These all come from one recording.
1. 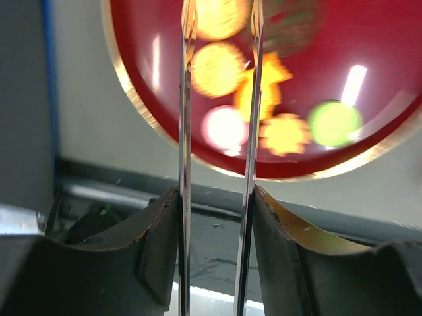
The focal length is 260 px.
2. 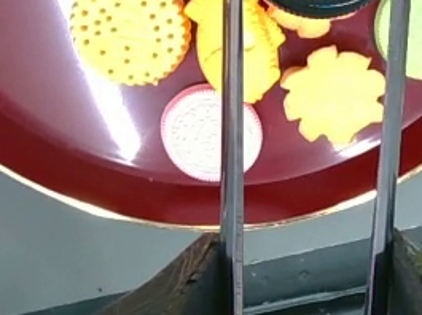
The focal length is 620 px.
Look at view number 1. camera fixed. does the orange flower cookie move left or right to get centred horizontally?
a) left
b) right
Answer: a)
